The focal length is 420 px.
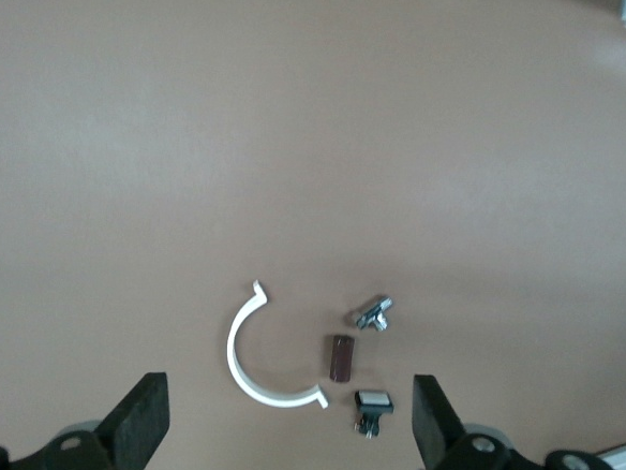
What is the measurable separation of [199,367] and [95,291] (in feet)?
0.57

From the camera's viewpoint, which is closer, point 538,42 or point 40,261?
point 40,261

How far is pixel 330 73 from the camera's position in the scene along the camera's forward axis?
562mm

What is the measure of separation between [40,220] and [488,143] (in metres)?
0.62

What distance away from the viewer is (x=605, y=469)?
0.306 feet

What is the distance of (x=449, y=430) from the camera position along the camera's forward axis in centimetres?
11.3

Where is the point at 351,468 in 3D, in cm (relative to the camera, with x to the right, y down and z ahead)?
(5.7, 34.7, 61.0)

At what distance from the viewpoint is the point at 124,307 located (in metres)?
0.56

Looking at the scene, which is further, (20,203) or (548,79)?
(548,79)

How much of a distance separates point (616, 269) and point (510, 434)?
30.2cm

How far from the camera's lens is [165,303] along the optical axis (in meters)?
0.56

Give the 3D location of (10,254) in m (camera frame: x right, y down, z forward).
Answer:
(-0.393, 0.026, 0.538)

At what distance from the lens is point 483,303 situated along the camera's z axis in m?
0.61

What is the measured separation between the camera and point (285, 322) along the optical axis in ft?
1.91

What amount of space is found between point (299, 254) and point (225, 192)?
0.430 ft

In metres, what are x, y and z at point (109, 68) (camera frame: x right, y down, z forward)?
(-0.260, -0.213, 0.532)

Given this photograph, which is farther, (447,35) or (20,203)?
(447,35)

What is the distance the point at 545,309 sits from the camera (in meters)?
0.62

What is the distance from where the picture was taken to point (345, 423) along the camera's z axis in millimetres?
603

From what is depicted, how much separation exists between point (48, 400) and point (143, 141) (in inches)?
14.66

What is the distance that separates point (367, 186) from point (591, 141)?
346 mm
